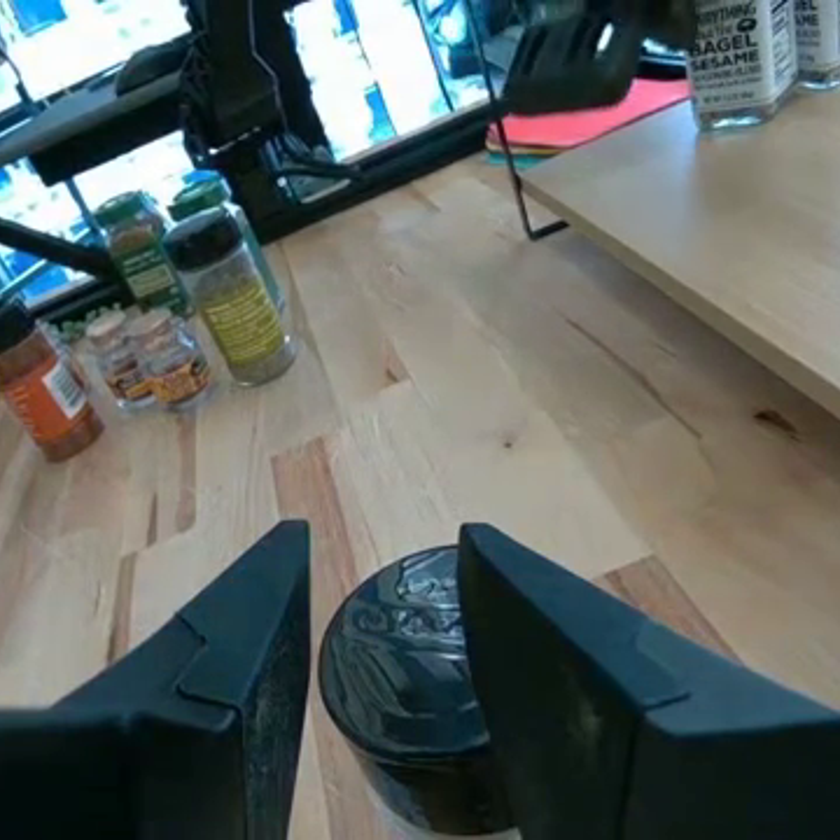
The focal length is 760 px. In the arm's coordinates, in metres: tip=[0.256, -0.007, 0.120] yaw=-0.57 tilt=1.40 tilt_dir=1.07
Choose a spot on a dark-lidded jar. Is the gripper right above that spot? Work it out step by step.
Dark-lidded jar: pixel (409, 654)
Spot straight below the gripper: (438, 666)
Offset right in the picture ≈ -0.004 m
Offset up in the picture ≈ 0.003 m
Picture right, in the arm's axes = (cos(yaw), sin(yaw)) = (cos(-0.57), sin(-0.57)) = (0.842, -0.540)
Picture up, in the arm's axes = (-sin(yaw), cos(yaw)) = (0.540, 0.842)
Move = offset right * picture right + offset up * picture up = -0.004 * (0.842, -0.540) + 0.003 * (0.540, 0.842) = (-0.002, 0.005) m
Target = tip + move = (0.256, -0.007) + (-0.002, 0.005) = (0.254, -0.002) m
Length of the move = sqrt((-0.002)^2 + 0.005^2) = 0.005 m
Lined up (within 0.02 m)? 0.005 < 0.02, so yes
